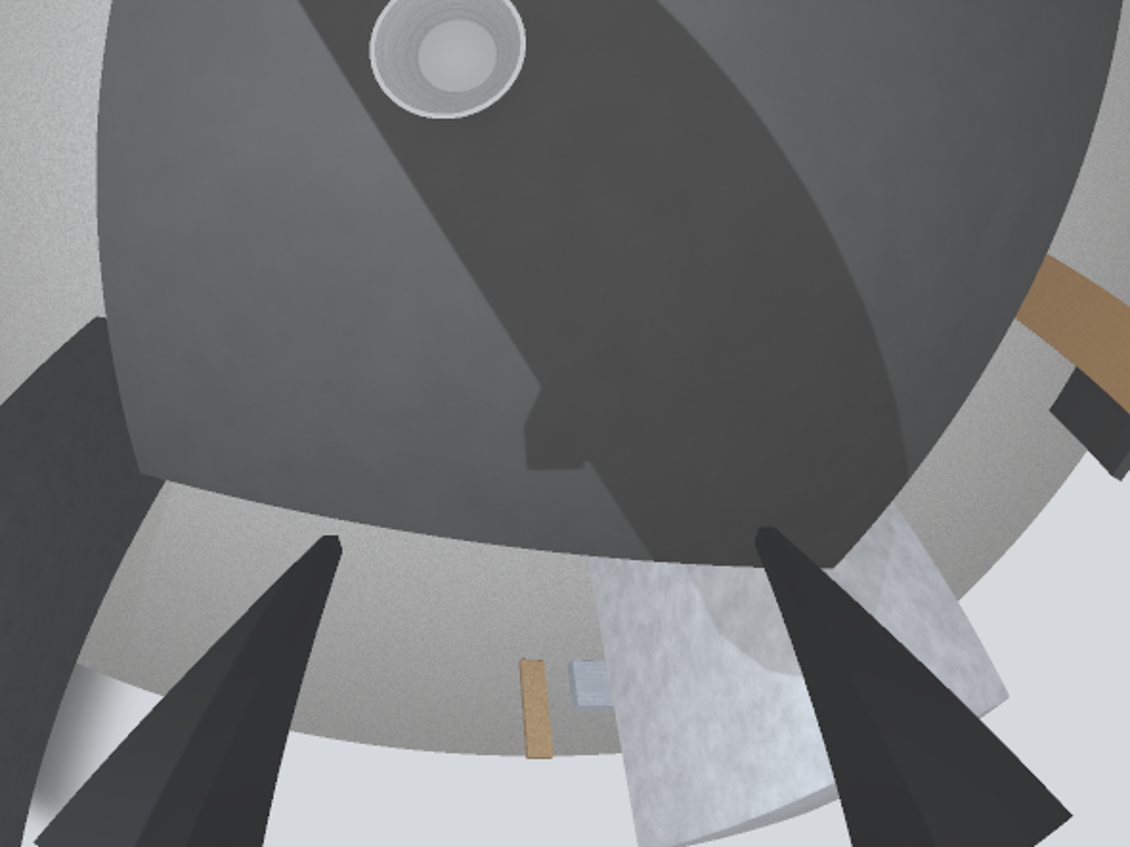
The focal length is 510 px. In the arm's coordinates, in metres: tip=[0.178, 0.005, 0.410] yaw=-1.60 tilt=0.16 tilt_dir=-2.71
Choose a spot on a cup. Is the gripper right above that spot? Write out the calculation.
Cup: pixel (448, 46)
Spot straight below the gripper: (509, 205)
Gap right in the picture ≈ -0.041 m
Gap up in the picture ≈ 0.129 m
Picture right, in the arm's axes = (cos(yaw), sin(yaw)) = (cos(-1.60), sin(-1.60)) = (-0.029, -1.000)
Picture up, in the arm's axes = (-sin(yaw), cos(yaw)) = (1.000, -0.029)
Move = gap right × picture right + gap up × picture up = -0.041 × (-0.029, -1.000) + 0.129 × (1.000, -0.029) = (0.130, 0.037) m
New position = tip + move = (0.178, 0.005) + (0.130, 0.037) = (0.308, 0.042) m
Distance to move = √(0.130² + 0.037²) = 0.135 m
Lined up (within 0.02 m)? 0.135 ≥ 0.02, so no
